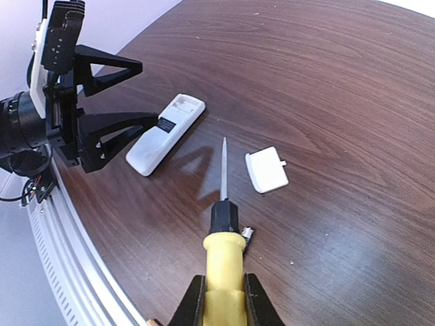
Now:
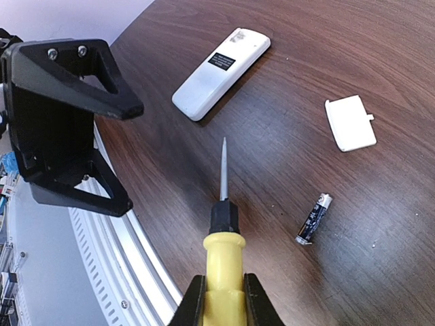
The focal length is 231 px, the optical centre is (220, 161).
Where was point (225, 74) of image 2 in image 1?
[169, 135]
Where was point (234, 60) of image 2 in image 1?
[175, 124]
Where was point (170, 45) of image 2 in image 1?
[124, 106]
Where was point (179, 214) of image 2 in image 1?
[137, 253]
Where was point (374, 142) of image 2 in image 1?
[286, 183]
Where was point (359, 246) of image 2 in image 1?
[279, 264]
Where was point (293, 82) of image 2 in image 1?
[221, 140]
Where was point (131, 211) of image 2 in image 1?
[97, 253]
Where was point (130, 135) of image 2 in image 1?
[92, 188]
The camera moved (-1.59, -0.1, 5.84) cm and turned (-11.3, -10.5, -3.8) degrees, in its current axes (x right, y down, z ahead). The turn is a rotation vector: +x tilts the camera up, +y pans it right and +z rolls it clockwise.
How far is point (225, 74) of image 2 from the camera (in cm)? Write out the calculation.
Match in image 1: (169, 135)
Lens distortion: too large to triangulate
Estimated depth ≈ 24.0 cm
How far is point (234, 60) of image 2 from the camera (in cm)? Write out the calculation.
Match in image 1: (175, 124)
Lens distortion: too large to triangulate
Estimated depth ≈ 24.0 cm
